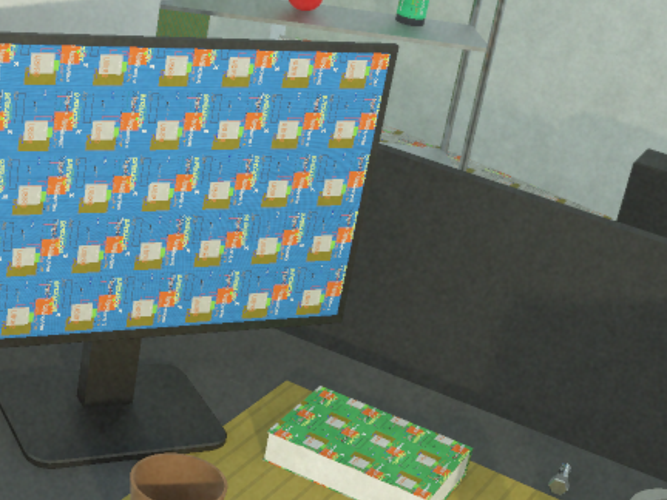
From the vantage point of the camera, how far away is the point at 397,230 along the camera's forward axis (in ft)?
6.002

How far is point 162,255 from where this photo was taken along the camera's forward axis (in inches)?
57.00

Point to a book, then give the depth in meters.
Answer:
[368,456], 1.470 meters

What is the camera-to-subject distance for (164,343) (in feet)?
5.525

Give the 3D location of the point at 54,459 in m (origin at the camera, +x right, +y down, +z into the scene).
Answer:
(-0.278, 0.208, 1.406)

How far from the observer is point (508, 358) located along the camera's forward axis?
1817 mm

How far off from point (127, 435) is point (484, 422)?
431 millimetres

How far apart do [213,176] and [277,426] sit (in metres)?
0.273

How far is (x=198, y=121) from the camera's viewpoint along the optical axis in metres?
1.397

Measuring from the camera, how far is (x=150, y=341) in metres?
1.681

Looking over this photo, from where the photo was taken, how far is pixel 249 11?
2689 millimetres

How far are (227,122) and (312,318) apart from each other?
27.2cm

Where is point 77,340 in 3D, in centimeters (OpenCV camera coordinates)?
(-26.1, 9.2, 144.7)

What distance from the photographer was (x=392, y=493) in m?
1.434
